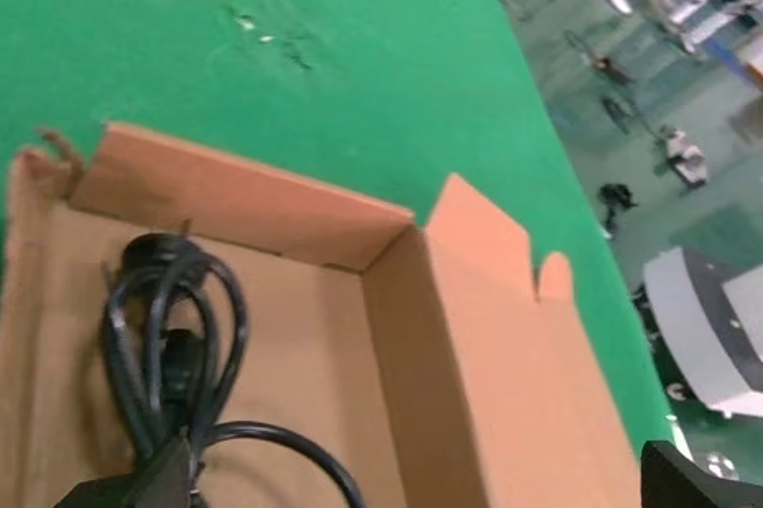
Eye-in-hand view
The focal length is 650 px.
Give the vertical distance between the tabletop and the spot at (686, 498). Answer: about 19.6 centimeters
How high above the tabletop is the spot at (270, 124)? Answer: about 0.0 centimeters
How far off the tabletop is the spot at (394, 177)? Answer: about 0.0 centimeters
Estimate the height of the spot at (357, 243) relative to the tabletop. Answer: about 2.5 centimeters
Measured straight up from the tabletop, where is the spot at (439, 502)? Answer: about 2.2 centimeters
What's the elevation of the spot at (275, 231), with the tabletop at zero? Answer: about 2.0 centimeters
